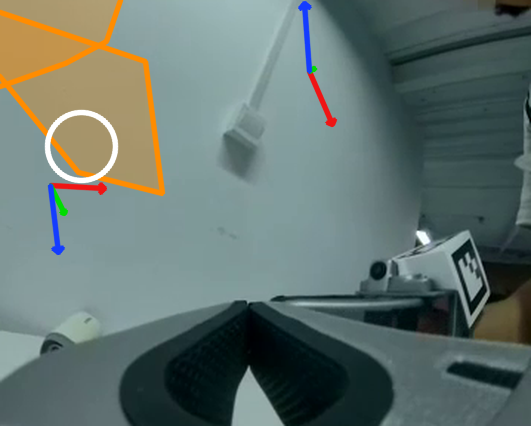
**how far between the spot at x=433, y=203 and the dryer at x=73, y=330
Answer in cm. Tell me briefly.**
Around 442.5 centimetres.

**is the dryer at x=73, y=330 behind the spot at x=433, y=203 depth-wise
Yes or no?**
No.

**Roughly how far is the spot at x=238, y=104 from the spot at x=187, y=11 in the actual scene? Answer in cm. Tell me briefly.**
About 28.7 centimetres.

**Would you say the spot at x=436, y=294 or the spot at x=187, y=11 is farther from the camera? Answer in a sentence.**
It's the spot at x=187, y=11.

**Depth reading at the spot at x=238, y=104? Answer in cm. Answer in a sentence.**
The camera is 54.3 centimetres from the spot at x=238, y=104.

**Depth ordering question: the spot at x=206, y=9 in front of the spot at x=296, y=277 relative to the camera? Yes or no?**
Yes.

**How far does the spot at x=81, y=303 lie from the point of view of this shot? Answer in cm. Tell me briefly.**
33.7 centimetres from the camera.

